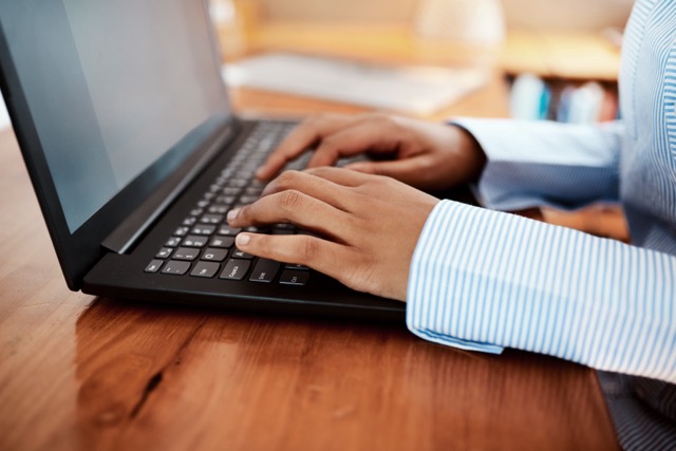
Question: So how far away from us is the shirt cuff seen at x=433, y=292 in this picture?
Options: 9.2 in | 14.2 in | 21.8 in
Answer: 21.8 in

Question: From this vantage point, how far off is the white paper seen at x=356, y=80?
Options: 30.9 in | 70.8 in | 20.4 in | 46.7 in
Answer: 46.7 in

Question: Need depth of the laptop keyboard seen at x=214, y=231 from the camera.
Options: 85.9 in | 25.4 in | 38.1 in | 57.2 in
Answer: 25.4 in

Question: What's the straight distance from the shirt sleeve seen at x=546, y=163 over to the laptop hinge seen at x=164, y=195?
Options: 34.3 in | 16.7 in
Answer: 16.7 in

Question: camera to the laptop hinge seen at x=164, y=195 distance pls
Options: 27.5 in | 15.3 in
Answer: 27.5 in

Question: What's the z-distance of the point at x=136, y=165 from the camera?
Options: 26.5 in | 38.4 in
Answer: 26.5 in

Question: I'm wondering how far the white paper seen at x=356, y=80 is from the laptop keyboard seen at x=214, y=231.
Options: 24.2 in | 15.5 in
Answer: 24.2 in

